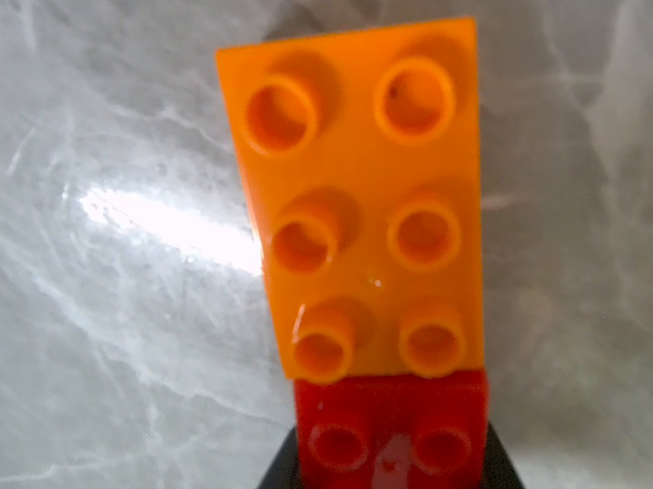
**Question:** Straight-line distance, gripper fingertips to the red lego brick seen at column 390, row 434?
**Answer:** Distance is 0.029m.

